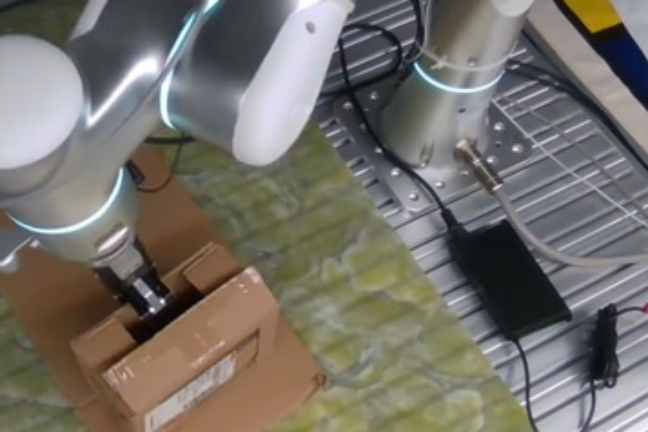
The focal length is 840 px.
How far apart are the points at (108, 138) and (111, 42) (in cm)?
6.4
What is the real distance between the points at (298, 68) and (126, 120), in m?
0.122
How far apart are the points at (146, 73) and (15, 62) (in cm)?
9.2
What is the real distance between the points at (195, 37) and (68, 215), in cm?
15.7
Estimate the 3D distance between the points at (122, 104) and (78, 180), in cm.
6.2
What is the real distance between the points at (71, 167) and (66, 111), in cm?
5.2
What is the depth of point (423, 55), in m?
1.066
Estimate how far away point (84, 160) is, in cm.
56.5
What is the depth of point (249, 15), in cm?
54.7
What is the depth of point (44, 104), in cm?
49.7
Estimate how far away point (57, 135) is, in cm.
52.1
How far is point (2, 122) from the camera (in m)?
0.491
